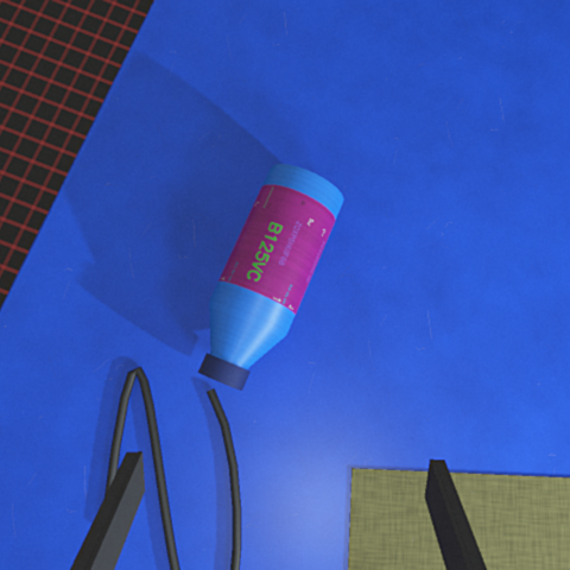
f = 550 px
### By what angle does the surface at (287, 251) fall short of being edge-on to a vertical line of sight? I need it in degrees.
73

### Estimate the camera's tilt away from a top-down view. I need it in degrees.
10

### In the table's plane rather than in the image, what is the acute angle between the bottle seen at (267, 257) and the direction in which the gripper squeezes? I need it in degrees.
69

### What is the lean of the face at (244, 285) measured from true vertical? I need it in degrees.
72

